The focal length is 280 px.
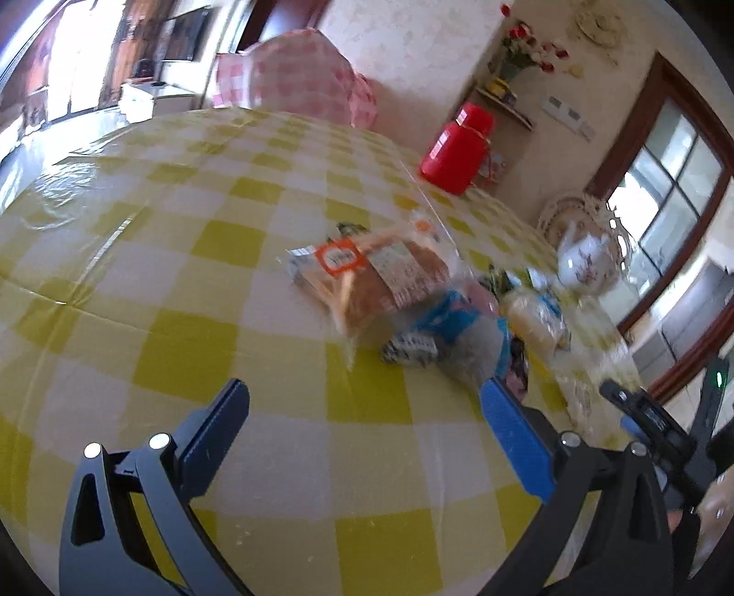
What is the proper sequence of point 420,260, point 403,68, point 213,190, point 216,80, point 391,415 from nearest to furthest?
point 391,415 < point 420,260 < point 213,190 < point 216,80 < point 403,68

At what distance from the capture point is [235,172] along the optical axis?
0.309m

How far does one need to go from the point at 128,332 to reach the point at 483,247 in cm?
50.7

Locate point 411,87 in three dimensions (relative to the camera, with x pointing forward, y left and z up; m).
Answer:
(1.051, -0.217, 1.023)

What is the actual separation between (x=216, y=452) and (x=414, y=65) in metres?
1.510

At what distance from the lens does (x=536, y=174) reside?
1194 mm

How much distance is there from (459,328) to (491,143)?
4.766ft

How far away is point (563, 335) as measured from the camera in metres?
0.298

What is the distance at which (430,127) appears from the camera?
1.117m

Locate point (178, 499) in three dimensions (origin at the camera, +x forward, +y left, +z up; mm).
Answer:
(41, 42, -45)

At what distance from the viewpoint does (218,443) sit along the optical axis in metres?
0.077

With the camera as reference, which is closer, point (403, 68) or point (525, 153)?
point (403, 68)

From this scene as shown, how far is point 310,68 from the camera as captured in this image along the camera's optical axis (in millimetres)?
879

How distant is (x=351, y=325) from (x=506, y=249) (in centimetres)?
47.9

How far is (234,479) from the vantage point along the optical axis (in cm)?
10.6

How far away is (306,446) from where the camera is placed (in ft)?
0.441

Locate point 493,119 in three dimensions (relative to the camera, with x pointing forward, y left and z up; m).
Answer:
(0.540, -0.315, 0.451)

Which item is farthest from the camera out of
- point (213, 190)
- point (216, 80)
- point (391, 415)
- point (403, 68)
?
point (403, 68)

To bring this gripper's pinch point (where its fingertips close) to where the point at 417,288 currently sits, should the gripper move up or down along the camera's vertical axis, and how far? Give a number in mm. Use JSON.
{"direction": "up", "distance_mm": 44}

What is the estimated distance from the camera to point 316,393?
0.527ft

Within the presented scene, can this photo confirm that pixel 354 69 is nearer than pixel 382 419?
No

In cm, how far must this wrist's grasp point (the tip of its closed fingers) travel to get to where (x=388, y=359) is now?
6.9

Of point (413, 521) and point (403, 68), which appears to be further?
point (403, 68)

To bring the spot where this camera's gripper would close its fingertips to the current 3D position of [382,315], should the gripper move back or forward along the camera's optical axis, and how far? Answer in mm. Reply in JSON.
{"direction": "forward", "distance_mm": 52}

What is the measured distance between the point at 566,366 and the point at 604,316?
0.527 m

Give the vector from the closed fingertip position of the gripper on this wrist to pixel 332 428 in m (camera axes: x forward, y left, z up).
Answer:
(0.017, 0.019, -0.037)

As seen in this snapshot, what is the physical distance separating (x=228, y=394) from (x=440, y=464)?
13.7 cm
